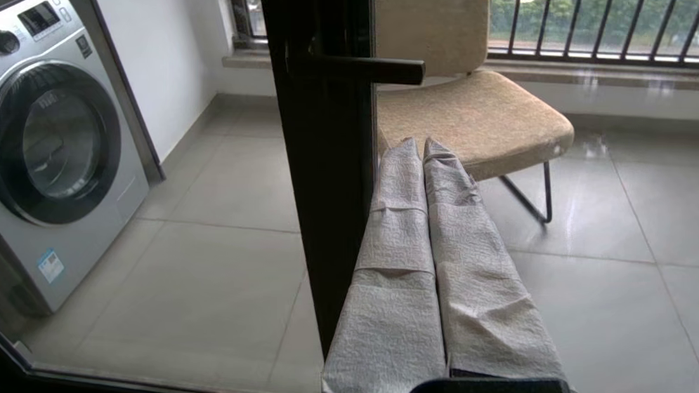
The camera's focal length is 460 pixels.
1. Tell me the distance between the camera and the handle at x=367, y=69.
Around 1.2 feet.
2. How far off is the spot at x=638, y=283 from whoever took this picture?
4.7 feet, roughly.
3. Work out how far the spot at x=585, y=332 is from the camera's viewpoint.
4.3 feet.
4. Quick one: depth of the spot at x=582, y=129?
6.6 feet.
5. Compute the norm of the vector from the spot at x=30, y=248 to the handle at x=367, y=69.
I get 4.3 feet.
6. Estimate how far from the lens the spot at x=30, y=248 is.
That's 4.3 feet.
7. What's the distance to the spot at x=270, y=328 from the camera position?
About 4.6 feet from the camera.
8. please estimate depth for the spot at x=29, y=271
Maybe 4.3 feet.
